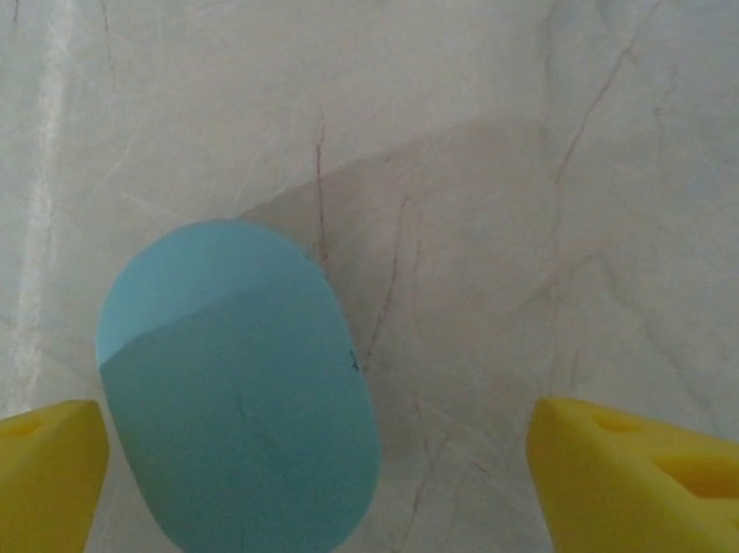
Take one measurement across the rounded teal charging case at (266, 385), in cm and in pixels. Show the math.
Actual size ≈ 4.0 cm
Endpoints: (119, 432), (356, 357)
Size in the image = √((356 − 119)² + (432 − 357)²) = 249 px
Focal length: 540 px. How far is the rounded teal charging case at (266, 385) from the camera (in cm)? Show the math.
Distance = focal length × actual size / size in the image = 540 × 4.0 / 249 = 8.7 cm
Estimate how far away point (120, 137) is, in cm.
10.6
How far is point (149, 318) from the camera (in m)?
0.086
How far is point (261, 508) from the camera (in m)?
0.087
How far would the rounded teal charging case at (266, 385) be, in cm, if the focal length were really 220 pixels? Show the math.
Distance = focal length × actual size / size in the image = 220 × 4.0 / 249 = 3.5 cm
